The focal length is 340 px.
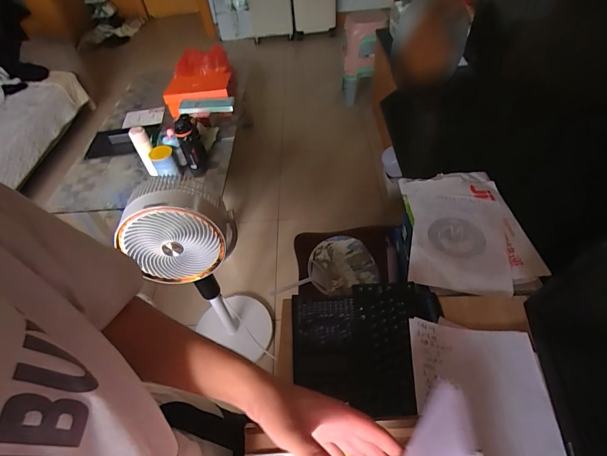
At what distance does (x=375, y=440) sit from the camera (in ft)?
0.978

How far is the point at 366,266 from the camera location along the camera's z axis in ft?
3.314

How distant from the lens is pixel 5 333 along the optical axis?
0.626 ft

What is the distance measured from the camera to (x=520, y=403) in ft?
1.742

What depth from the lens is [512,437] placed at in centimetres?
50.7

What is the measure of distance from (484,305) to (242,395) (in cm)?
55.0

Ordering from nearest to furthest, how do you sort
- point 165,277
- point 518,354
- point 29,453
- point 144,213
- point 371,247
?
point 29,453
point 518,354
point 144,213
point 165,277
point 371,247

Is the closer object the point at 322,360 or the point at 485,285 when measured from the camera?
the point at 322,360

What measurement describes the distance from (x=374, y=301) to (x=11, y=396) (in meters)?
0.574

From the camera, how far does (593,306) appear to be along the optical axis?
0.839m

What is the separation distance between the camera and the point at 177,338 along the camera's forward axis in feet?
1.098

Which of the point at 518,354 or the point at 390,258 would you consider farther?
the point at 390,258

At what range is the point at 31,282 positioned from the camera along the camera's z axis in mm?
227

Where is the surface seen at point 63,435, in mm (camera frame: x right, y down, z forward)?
(-143, 124, 201)

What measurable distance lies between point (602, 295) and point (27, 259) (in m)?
1.144

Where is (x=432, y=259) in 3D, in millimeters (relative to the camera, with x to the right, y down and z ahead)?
(299, 72, 777)

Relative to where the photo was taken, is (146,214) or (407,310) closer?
(407,310)

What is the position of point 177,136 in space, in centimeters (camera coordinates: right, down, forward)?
(-54.8, -39.9, 146.7)

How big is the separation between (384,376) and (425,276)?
0.877ft

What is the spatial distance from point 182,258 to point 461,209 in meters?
0.753

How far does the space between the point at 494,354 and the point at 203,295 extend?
0.882 m

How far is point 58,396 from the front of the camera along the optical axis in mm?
203

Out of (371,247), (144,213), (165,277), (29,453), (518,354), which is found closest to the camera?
(29,453)
